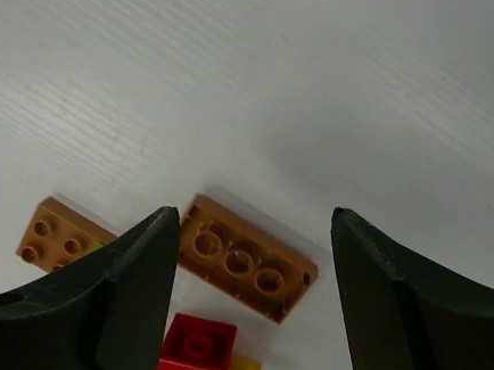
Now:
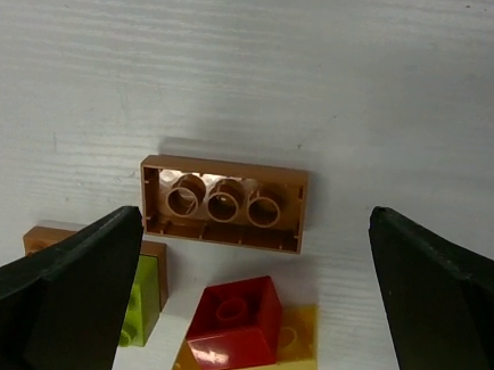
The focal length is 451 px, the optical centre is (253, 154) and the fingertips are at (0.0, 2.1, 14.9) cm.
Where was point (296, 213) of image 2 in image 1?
[293, 293]
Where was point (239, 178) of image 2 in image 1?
[262, 246]
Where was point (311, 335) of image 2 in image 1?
out of view
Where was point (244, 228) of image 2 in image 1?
[245, 286]
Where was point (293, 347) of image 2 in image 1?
out of view
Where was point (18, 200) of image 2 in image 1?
[48, 169]
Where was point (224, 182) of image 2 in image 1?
[247, 242]
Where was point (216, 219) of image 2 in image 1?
[228, 270]
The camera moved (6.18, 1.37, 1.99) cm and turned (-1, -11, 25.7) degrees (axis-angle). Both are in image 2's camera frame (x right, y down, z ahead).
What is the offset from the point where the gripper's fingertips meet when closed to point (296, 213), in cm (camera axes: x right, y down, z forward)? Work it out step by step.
Same point in image 1: (293, 293)
Lens distortion: small
With the camera's turn undone = (293, 293) rotated by (1, 11, -25.7) degrees = (438, 239)
Parallax in x = 438 - 296 = 142 px
Pixels from centre = 438 - 253 = 185 px
Depth = (focal length * move right - pixels from centre * move ahead) / parallax = (451 * 6.18 - 185 * 1.99) / 142 = (2787.18 - 368.15) / 142 = 2419.03 / 142 = 17.0 cm
Right of the camera = (x - centre x) * depth / focal length = (296 - 253) * 17.0 / 451 = 1.6 cm
Down from the camera = (y - centre y) * depth / focal length = (213 - 154) * 17.0 / 451 = 2.2 cm
Offset = (right, down, depth) - fingertips = (1.6, 2.2, 17.0) - (0.0, 2.1, 14.9) = (1.6, 0.1, 2.1) cm
Is that point where the fingertips would close? maybe
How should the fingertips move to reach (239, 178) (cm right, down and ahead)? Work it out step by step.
Same point in image 1: (262, 246)
Lens distortion: small
With the camera's turn undone = (262, 246) rotated by (1, 11, -25.7) degrees = (386, 208)
Parallax in x = 386 - 239 = 147 px
Pixels from centre = 386 - 253 = 133 px
Depth = (focal length * move right - pixels from centre * move ahead) / parallax = (451 * 6.18 - 133 * 1.99) / 147 = (2787.18 - 264.67) / 147 = 2522.51 / 147 = 17.2 cm
Right of the camera = (x - centre x) * depth / focal length = (239 - 253) * 17.2 / 451 = -0.5 cm
Down from the camera = (y - centre y) * depth / focal length = (178 - 154) * 17.2 / 451 = 0.9 cm
Offset = (right, down, depth) - fingertips = (-0.5, 0.9, 17.2) - (0.0, 2.1, 14.9) = (-0.5, -1.2, 2.3) cm
Is that point where the fingertips would close? no
